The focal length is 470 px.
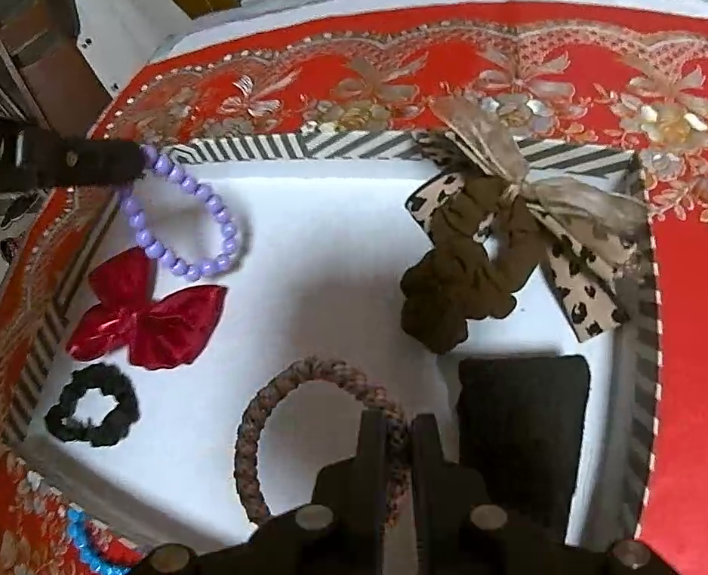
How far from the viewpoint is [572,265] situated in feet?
0.608

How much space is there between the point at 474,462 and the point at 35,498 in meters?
0.286

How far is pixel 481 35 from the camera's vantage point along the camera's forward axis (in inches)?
12.71

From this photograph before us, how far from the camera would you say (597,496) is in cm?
15.1

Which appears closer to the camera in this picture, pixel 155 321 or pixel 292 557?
pixel 292 557

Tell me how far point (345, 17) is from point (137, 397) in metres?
0.379

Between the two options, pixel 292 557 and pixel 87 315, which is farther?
pixel 87 315

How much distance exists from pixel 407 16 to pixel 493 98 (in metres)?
0.157

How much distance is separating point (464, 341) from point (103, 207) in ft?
0.864

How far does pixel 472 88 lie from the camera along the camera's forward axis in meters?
0.291

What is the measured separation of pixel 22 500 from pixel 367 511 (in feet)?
0.994

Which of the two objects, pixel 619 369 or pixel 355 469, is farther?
pixel 619 369

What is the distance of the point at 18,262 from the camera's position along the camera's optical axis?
373mm

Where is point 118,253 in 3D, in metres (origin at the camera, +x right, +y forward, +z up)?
(-0.171, 0.305, 0.026)

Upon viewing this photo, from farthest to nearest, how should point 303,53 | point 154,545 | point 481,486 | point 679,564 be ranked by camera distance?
point 303,53, point 154,545, point 679,564, point 481,486

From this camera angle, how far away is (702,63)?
0.249 meters

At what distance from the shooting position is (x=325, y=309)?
234 millimetres

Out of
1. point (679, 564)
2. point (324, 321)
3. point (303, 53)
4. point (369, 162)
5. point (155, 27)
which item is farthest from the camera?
point (155, 27)

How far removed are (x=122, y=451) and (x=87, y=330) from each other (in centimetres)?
7.6

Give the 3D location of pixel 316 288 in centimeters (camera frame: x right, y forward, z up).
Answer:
(-2.0, 24.1, -0.1)

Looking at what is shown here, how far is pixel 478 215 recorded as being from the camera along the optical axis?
20.3 centimetres

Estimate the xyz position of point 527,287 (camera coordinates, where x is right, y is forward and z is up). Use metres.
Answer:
(0.081, 0.206, 0.000)

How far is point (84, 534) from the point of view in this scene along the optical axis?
20.7 centimetres
